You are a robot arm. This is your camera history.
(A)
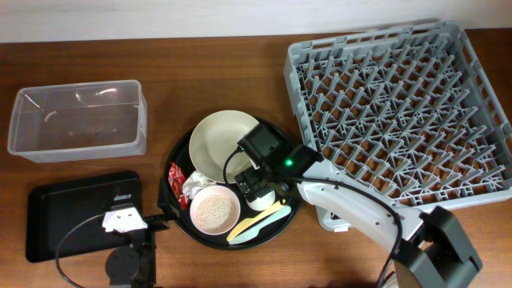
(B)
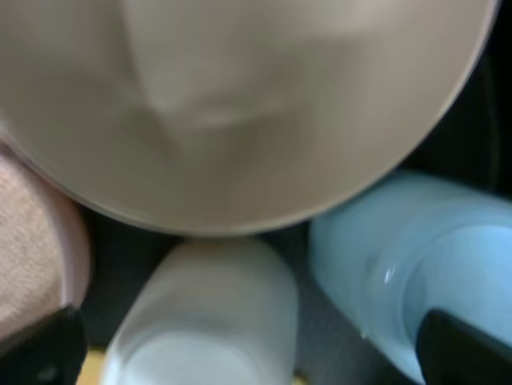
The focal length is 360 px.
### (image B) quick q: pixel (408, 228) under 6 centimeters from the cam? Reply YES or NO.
NO

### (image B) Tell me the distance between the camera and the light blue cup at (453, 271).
Roughly 10.0 centimeters.

